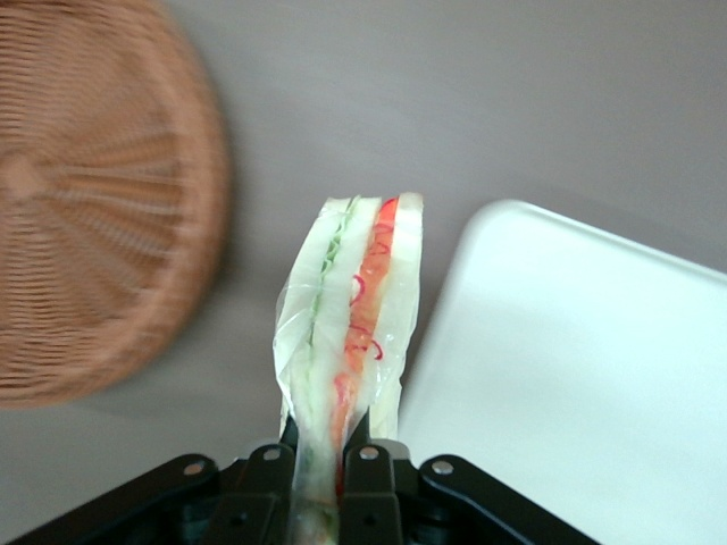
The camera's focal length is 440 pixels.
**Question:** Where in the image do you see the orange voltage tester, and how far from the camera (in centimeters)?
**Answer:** I don't see any orange voltage tester in this image.

**Question:** Compare pixel column 186, row 84 with pixel column 239, row 391: which one is closer to the camera?
**Answer:** Pixel column 186, row 84.

**Question:** is there a sandwich here
Answer yes or no.
**Answer:** Yes.

**Question:** I want to know how far pixel column 662, row 292 is from the camera.
**Answer:** 31.8 centimeters.

